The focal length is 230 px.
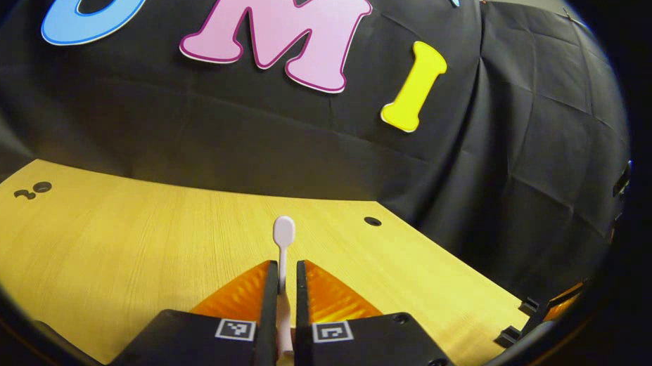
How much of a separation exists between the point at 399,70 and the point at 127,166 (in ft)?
2.26

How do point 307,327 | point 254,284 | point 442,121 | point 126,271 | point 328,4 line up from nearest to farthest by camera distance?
point 307,327 < point 254,284 < point 126,271 < point 328,4 < point 442,121

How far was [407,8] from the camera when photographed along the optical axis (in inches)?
16.20

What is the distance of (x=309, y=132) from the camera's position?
0.47 m

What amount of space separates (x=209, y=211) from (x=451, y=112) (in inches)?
32.67

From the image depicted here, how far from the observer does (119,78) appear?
219mm

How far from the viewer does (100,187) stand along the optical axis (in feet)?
0.88

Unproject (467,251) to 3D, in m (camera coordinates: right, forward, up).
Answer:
(0.603, 0.772, -0.338)

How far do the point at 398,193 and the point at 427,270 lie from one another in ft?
1.23

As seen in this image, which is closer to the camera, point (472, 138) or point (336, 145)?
point (336, 145)

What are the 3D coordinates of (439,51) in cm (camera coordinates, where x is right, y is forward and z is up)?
(39.1, 53.9, 45.6)

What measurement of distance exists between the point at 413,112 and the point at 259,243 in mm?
554

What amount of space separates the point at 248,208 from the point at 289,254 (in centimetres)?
15.1

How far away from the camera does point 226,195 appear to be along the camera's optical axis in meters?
0.45

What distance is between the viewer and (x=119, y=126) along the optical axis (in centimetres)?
26.9

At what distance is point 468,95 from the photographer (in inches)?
28.38

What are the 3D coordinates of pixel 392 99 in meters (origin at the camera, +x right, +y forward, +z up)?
(0.181, 0.530, 0.239)

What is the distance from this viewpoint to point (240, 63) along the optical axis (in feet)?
1.06

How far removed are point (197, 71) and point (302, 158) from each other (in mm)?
306

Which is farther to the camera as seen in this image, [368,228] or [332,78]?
[368,228]

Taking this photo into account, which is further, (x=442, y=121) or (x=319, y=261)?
(x=442, y=121)

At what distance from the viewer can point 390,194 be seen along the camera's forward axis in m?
0.72

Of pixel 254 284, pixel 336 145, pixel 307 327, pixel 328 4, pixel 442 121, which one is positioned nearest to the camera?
pixel 307 327
